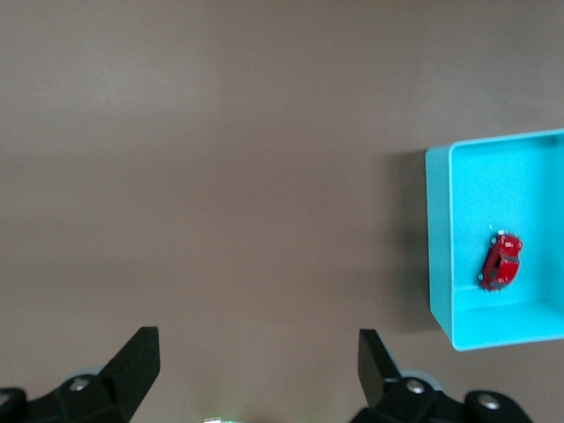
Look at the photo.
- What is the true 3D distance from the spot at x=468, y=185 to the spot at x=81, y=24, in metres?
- Roughly 0.674 metres in a straight line.
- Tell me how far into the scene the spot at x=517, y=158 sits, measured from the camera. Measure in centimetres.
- 57.4 centimetres.
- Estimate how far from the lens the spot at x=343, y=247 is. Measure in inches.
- Around 23.5 inches.
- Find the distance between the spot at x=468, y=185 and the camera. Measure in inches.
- Close to 22.9 inches.
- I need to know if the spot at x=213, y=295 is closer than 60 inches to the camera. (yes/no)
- Yes.
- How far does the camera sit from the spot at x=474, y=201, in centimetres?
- 58.7 centimetres, roughly.
